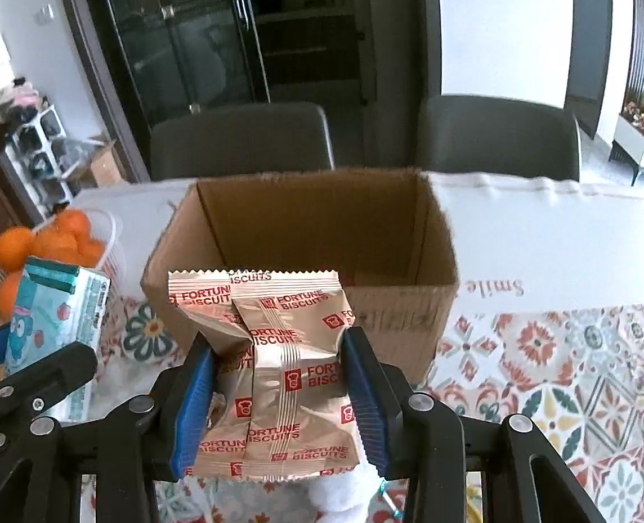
The image puts the tissue pack located at (54, 316) at a depth of 111 millimeters.
From the camera's viewpoint, the closer of the surface at (343, 125) and the surface at (160, 183) is the surface at (160, 183).
Seen from the camera, the surface at (79, 117) lies further off than the surface at (260, 413) by about 1262 millimeters.
